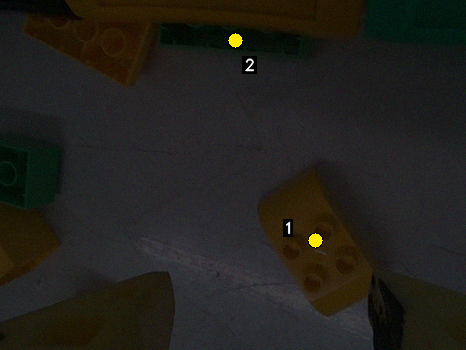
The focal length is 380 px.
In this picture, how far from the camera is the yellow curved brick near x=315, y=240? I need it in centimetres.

15.5 cm

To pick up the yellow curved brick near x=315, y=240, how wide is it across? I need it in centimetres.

3.3 cm

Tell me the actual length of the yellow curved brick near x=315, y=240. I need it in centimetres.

6.0 cm

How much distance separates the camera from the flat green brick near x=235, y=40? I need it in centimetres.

15.9 cm

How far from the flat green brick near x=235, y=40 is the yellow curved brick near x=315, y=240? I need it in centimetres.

9.0 cm

